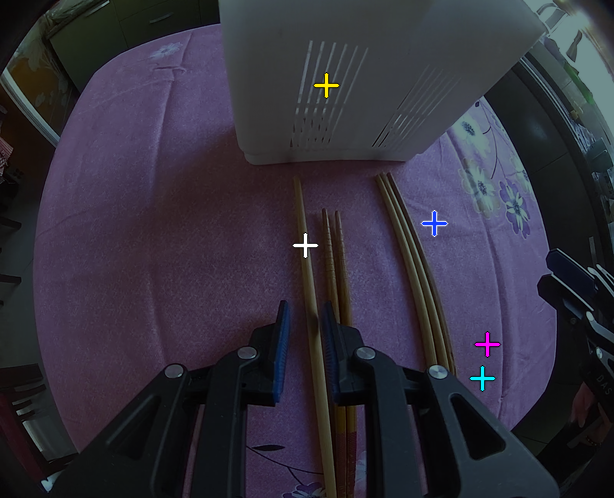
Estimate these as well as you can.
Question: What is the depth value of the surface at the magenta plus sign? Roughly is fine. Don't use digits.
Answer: Fifteen centimetres.

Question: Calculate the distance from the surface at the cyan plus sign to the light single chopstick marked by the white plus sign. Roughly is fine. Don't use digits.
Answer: Twenty centimetres.

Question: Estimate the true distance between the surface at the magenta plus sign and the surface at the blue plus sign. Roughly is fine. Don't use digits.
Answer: Twelve centimetres.

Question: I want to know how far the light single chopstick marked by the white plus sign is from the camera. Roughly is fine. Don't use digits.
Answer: Fourteen centimetres.

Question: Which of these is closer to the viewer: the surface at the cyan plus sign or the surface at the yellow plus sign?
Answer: The surface at the yellow plus sign.

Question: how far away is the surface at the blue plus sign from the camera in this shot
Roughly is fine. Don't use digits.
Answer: Sixteen centimetres.

